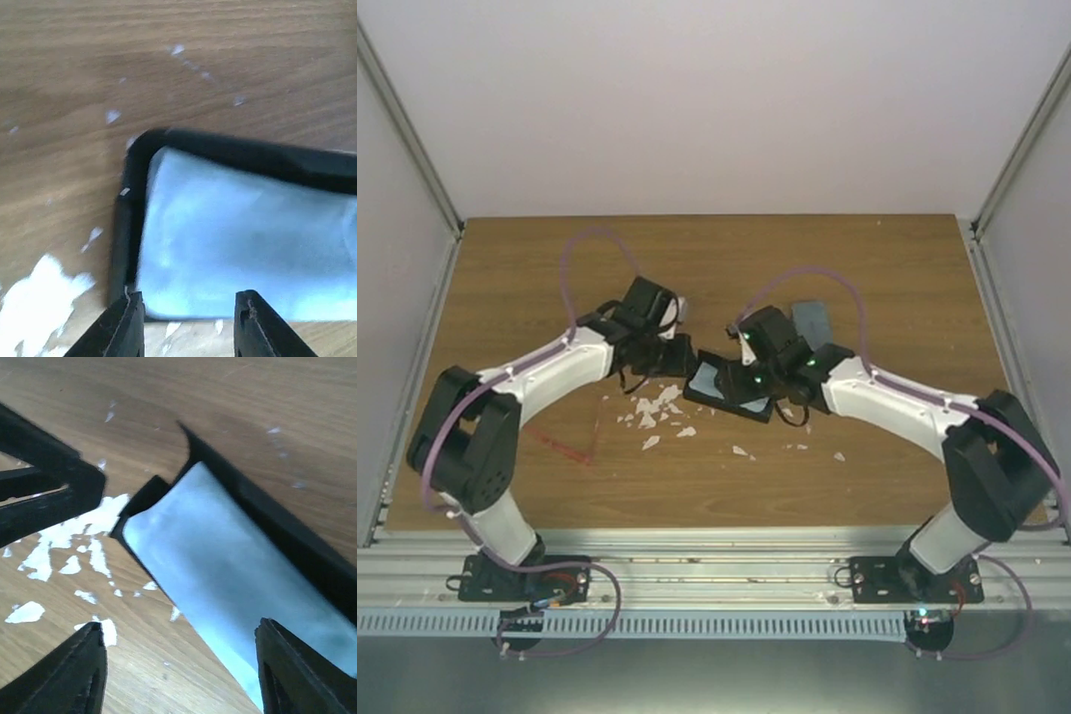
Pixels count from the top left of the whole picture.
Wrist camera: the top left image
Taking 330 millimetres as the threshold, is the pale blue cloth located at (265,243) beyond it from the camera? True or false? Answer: False
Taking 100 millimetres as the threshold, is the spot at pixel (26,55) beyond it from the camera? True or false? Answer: True
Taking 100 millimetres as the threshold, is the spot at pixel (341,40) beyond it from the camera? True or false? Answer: True
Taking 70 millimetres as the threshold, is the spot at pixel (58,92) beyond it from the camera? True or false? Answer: True
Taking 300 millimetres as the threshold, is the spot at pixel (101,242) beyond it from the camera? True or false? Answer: False
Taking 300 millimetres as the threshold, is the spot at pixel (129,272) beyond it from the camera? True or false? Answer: False
